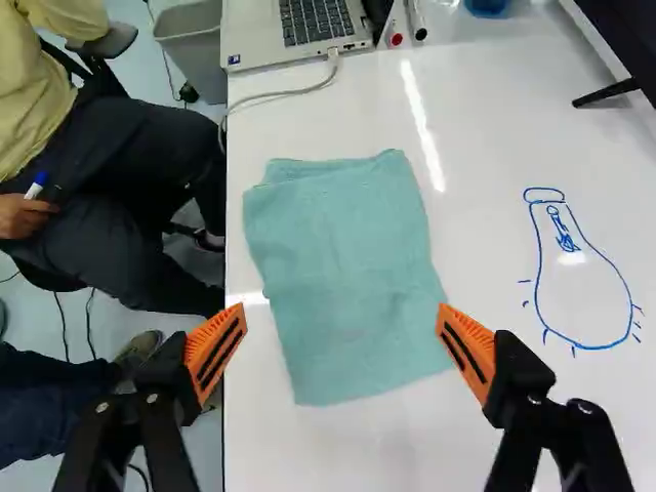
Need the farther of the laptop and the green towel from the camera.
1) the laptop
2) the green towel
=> 1)
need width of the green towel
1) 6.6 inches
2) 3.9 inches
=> 1)
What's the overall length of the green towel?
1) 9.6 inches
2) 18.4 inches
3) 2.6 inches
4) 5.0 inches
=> 1)
